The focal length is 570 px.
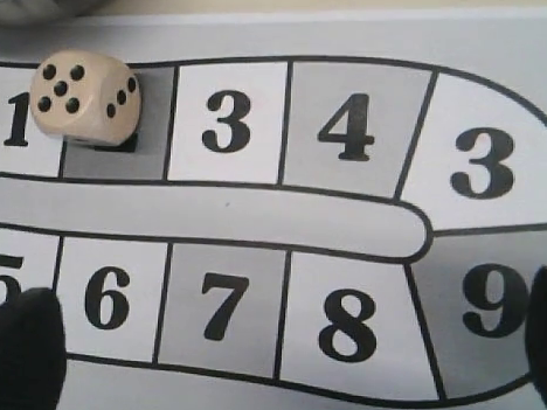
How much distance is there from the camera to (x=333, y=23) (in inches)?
7.89

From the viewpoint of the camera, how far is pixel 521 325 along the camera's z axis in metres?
0.174

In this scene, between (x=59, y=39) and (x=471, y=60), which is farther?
(x=59, y=39)

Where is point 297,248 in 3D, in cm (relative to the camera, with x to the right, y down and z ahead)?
(0.8, 1.5, 19.7)

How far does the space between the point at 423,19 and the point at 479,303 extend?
0.094 meters

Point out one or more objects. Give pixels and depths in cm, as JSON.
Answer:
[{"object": "die", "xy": [85, 99], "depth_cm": 19.3}]

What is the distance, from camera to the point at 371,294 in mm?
188

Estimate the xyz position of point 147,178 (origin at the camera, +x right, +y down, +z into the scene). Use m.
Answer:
(-0.047, -0.010, 0.216)

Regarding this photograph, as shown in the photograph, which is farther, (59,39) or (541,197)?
(59,39)

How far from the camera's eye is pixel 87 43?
0.229m

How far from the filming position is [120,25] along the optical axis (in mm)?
226

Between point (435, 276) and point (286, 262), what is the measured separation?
4.9cm

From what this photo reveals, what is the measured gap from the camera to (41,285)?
225 mm

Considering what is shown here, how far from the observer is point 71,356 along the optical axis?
0.715 feet

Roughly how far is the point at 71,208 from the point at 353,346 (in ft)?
0.390

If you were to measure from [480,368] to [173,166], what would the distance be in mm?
124

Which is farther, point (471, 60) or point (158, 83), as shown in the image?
point (158, 83)

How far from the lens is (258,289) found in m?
0.199
